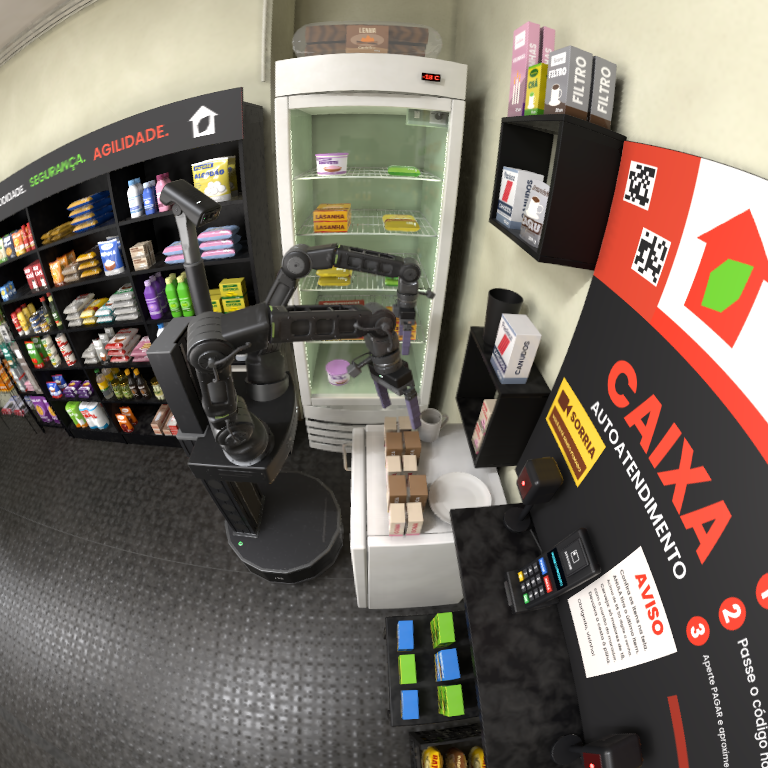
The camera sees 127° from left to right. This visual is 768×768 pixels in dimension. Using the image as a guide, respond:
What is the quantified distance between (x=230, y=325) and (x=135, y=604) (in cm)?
181.0

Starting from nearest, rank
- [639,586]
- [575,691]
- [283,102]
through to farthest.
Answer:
1. [639,586]
2. [575,691]
3. [283,102]

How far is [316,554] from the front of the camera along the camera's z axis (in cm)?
142.3

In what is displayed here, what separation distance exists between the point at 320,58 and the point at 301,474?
6.233 ft

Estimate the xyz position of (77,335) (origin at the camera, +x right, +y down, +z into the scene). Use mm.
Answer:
(-1911, -302, 1553)

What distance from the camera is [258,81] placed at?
106.4 centimetres

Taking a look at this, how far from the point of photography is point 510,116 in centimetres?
63.5

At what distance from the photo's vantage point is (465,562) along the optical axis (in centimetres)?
78.6

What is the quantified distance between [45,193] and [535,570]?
2.449m

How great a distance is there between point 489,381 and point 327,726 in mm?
1635

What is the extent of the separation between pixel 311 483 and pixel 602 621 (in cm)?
148.4

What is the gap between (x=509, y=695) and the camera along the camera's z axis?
510 mm

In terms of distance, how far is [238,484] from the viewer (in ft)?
4.256

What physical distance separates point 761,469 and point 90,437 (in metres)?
3.383

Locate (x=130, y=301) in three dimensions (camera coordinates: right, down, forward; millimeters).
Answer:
(-1312, -427, 1428)

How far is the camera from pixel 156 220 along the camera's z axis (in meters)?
1.421

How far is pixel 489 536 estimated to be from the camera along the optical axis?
84.3cm

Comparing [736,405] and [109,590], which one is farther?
[109,590]

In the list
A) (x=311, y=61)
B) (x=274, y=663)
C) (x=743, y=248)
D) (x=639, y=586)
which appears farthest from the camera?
(x=274, y=663)

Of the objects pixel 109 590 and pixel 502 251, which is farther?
pixel 109 590

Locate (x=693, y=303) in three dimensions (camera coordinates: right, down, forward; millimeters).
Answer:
(453, -118, 355)

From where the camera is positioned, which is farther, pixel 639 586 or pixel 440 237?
pixel 440 237

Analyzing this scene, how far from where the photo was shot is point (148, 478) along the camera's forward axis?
1.906 metres
